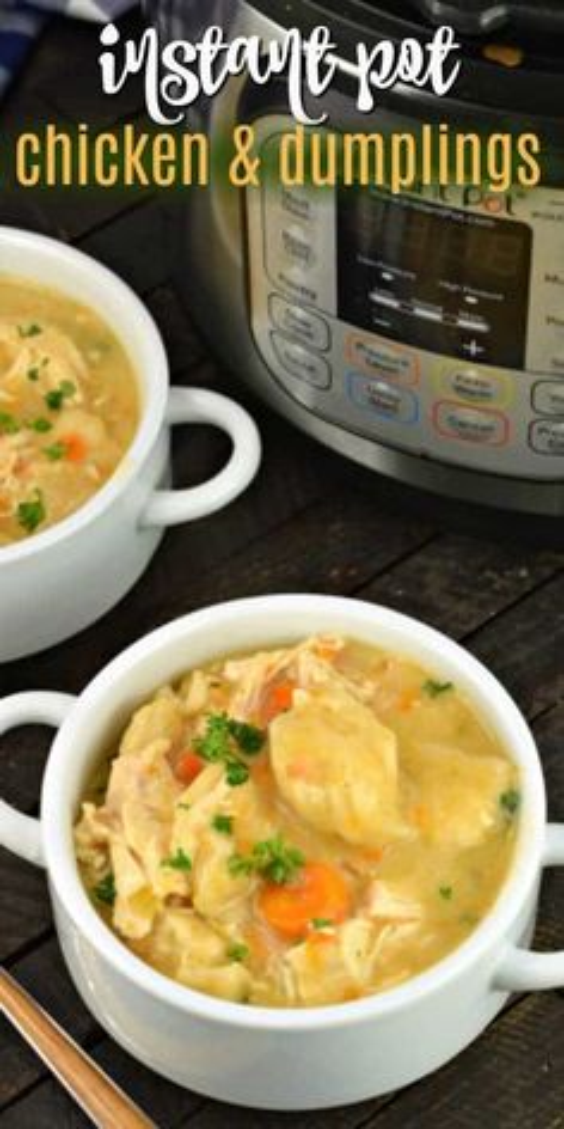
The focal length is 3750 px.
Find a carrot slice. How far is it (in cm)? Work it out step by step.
Pixel: (307, 900)
Edge pixels: (264, 917), (347, 886)
Span in the image = sqrt((347 - 264)**2 + (917 - 886)**2) = 89 px
Real span ~ 2.5 cm
Depth = focal length * real span / span in the image = 3750 * 2.5 / 89 = 105.3 cm
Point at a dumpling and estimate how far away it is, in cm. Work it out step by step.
Pixel: (338, 766)
Edge pixels: (299, 692), (378, 845)
Span in the image = sqrt((378 - 299)**2 + (845 - 692)**2) = 172 px
Real span ~ 4.8 cm
Depth = focal length * real span / span in the image = 3750 * 4.8 / 172 = 104.7 cm
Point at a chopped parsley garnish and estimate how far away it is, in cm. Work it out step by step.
Pixel: (268, 862)
Edge pixels: (228, 864), (304, 859)
Span in the image = sqrt((304 - 228)**2 + (864 - 859)**2) = 76 px
Real span ~ 2.1 cm
Depth = focal length * real span / span in the image = 3750 * 2.1 / 76 = 103.6 cm
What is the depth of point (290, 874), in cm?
103.5
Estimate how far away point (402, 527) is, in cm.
120.4
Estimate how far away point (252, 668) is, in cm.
108.8
